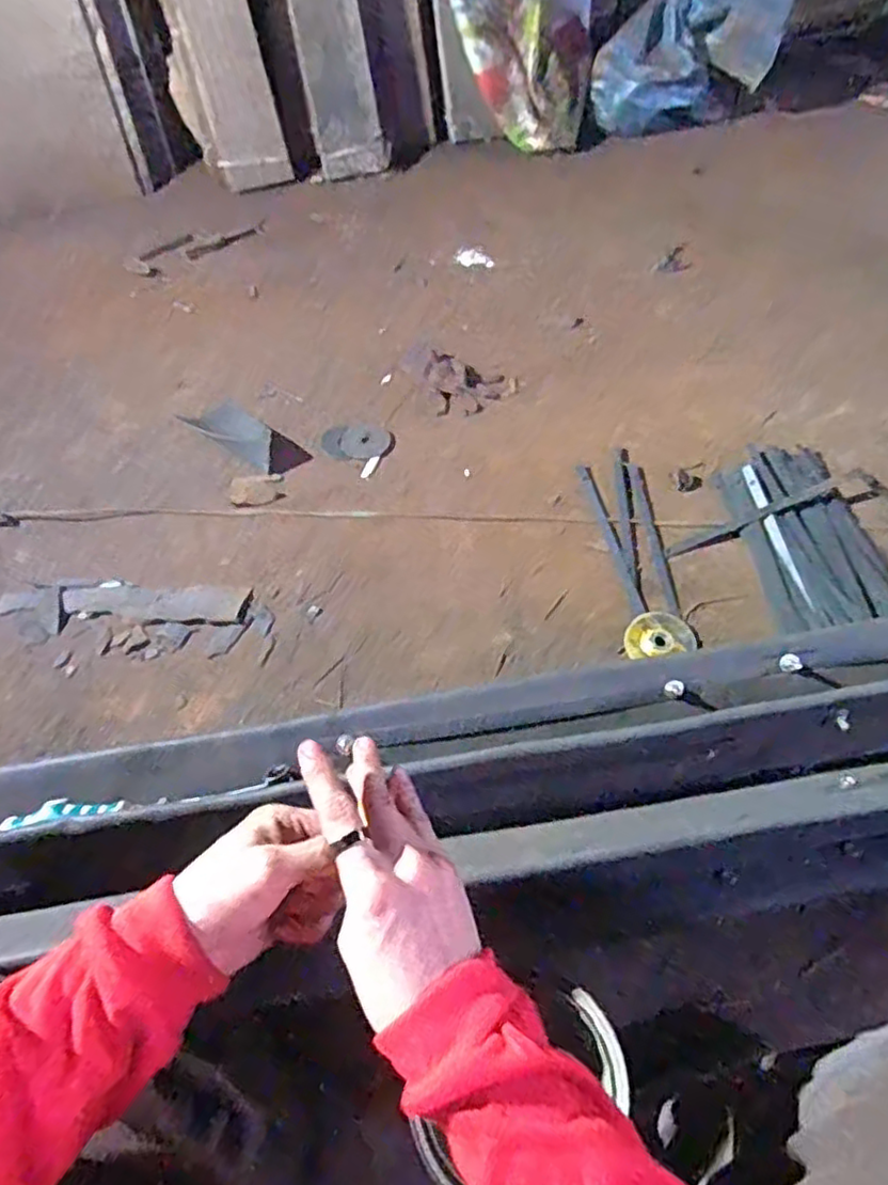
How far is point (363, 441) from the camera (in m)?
1.20
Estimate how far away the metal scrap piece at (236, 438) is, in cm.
117.9
